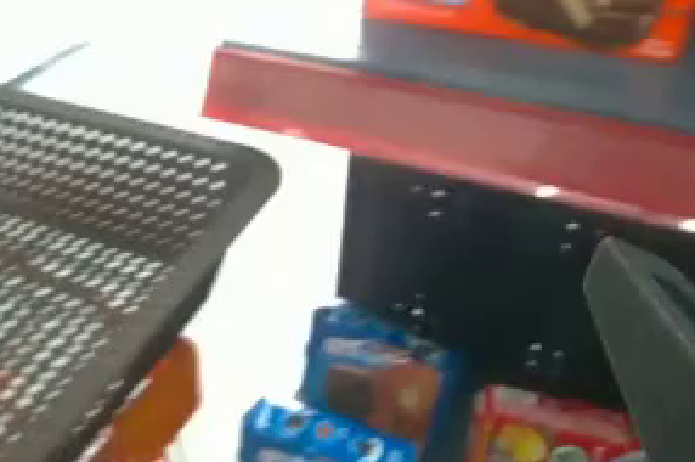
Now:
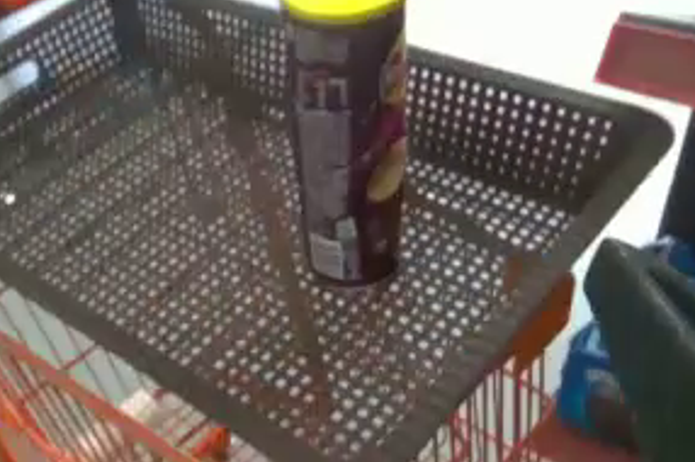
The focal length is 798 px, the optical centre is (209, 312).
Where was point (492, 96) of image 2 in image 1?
[104, 138]
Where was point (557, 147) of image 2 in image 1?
[170, 196]
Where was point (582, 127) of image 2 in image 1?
[191, 171]
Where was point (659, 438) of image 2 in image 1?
on the gripper
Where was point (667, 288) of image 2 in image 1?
on the gripper
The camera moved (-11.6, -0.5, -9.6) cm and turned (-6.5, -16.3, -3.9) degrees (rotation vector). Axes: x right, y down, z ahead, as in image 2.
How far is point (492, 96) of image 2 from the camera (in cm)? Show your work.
Same point in image 1: (104, 138)
Lens distortion: small
With the camera's turn undone = (104, 138) rotated by (6.5, 16.3, 3.9) degrees = (349, 39)
Parallax in x = 349 - 492 = -143 px
Pixels from centre = 349 - 209 = 140 px
Depth = (focal length * move right - pixels from centre * move ahead) / parallax = (798 * (-11.6) - 140 * (-9.6)) / (-143) = (-9256.8 - (-1344)) / (-143) = -7912.8 / (-143) = 55.3 cm
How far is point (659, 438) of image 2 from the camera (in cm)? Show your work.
Same point in image 1: it moves with the camera, so can't triangulate
Depth: about 10.3 cm
